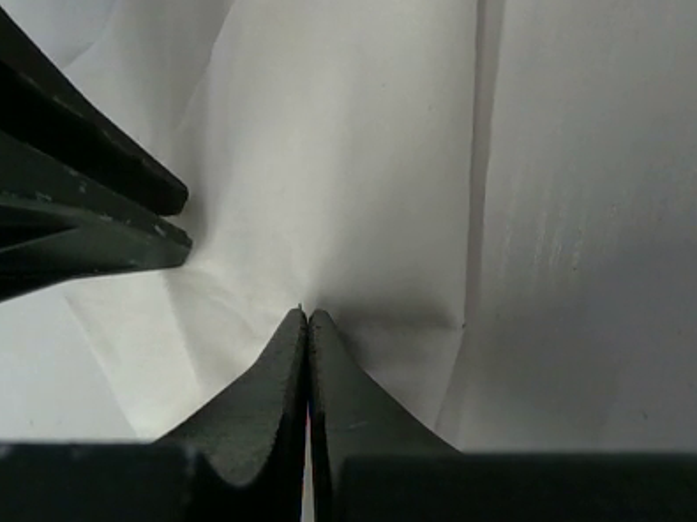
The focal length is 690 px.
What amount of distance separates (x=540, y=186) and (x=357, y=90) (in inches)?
1.73

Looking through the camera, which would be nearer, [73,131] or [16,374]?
[73,131]

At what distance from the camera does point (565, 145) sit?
125 mm

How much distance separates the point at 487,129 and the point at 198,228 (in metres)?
0.080

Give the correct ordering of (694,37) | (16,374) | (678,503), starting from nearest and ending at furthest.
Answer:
(678,503), (694,37), (16,374)

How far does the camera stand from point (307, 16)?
0.498 feet

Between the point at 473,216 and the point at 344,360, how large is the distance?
0.042 meters

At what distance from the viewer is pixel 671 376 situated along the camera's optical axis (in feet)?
0.386

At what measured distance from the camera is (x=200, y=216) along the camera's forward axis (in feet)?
0.578

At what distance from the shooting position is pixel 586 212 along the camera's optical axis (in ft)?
0.407

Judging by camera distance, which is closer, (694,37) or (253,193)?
(694,37)

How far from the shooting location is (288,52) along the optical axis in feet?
0.511

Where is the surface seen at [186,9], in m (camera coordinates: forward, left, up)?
(0.182, 0.044, 0.068)

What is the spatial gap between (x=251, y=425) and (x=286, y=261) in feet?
0.254

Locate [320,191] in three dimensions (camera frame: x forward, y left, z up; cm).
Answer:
(15.4, 0.7, 1.6)

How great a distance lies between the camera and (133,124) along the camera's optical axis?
0.197 metres

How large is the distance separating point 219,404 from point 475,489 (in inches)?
2.54

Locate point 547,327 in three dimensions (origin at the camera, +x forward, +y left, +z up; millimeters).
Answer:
(130, -36, -12)

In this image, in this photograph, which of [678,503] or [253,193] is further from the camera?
[253,193]

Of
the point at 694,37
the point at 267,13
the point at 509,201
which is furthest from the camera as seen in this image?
the point at 267,13

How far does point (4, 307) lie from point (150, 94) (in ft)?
0.378

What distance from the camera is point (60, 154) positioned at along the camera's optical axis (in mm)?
145

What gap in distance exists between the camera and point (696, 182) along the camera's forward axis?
113 millimetres
